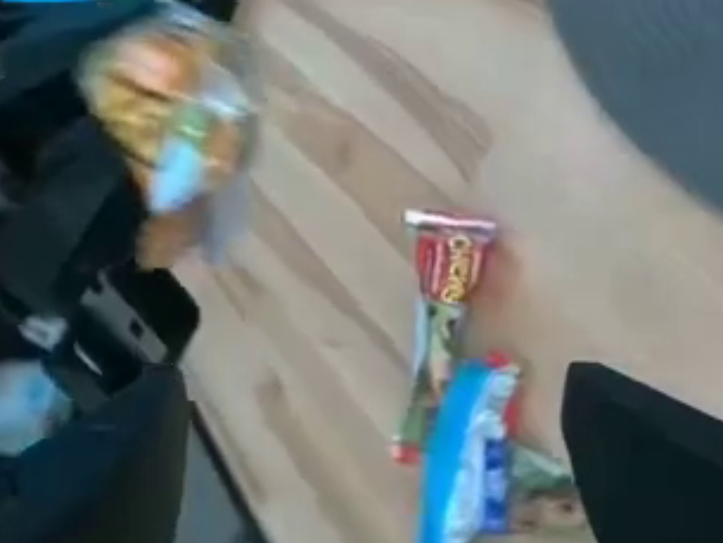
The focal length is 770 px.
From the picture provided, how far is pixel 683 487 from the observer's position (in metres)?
0.080

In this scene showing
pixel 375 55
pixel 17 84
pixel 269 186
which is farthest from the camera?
pixel 269 186

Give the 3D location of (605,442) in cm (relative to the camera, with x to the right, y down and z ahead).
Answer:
(3.0, 2.1, 9.6)

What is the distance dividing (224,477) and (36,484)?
1.755 ft

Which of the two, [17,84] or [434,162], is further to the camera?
[434,162]

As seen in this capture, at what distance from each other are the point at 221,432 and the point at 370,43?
1.021 ft

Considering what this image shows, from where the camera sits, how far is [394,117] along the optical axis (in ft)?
1.409

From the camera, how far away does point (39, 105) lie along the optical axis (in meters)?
0.196

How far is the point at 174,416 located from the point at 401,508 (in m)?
0.346

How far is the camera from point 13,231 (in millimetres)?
199

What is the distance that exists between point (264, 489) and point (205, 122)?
404 millimetres

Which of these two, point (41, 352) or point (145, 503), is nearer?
point (145, 503)

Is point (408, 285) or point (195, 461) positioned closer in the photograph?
point (408, 285)

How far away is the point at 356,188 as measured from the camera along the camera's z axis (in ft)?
1.497

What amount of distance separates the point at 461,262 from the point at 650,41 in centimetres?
12.2

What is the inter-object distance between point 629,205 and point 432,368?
115mm

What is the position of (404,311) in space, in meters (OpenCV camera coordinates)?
(0.022, 0.022, 0.422)

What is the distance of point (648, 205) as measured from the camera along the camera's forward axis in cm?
30.8

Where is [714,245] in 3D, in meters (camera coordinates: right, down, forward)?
(0.128, -0.009, 0.287)

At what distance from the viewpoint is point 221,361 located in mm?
587

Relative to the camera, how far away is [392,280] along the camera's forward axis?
429 mm

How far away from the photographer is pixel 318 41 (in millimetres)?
490

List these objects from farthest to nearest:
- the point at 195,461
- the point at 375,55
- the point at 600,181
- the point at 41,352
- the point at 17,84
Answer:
the point at 195,461 → the point at 375,55 → the point at 600,181 → the point at 41,352 → the point at 17,84
